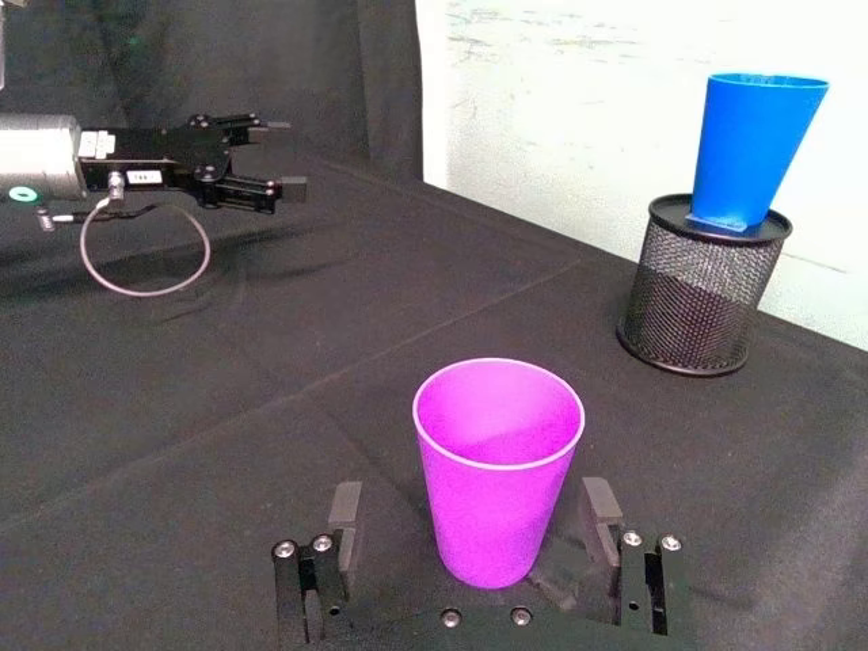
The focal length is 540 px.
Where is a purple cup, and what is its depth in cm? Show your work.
Pixel: (498, 421)
Edge pixels: (444, 562), (518, 361)
Apparent size = √((518 − 444)² + (562 − 361)²) = 214 px
Physical size ≈ 9.1 cm
Depth = focal length × physical size ÷ apparent size = 540 × 9.1 ÷ 214 = 23.0 cm
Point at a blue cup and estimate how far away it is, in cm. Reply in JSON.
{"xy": [757, 115], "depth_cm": 29.4}
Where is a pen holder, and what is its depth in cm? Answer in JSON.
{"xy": [703, 274], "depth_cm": 32.2}
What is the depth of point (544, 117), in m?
0.87
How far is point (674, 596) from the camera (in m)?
0.12
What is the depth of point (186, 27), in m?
0.75
